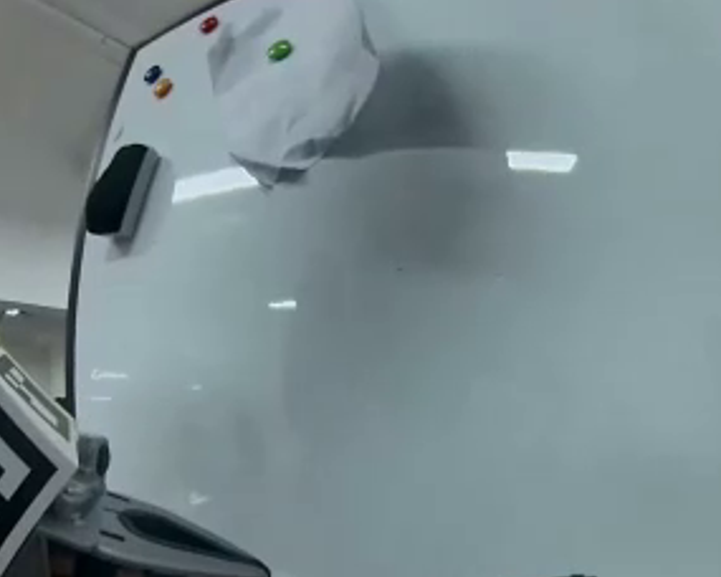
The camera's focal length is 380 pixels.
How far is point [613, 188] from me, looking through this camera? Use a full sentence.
The camera is separated from point [613, 188] by 28.4 cm.

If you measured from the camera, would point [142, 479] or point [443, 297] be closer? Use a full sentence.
In the depth comparison of point [142, 479] and point [443, 297], the closer one is point [443, 297].

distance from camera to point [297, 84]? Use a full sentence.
The distance from the camera to point [297, 84] comes out to 44.4 cm.

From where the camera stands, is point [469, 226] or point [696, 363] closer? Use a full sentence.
Point [469, 226] and point [696, 363] differ in depth, and the closer of them is point [696, 363].

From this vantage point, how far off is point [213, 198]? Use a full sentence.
Measured from the camera, point [213, 198] is 44.4 cm away.

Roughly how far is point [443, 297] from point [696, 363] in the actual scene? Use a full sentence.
Taking depth into account, point [443, 297] and point [696, 363] are 21.2 cm apart.

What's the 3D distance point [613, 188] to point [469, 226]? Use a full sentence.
The direct distance between point [613, 188] and point [469, 226] works out to 12.9 cm.

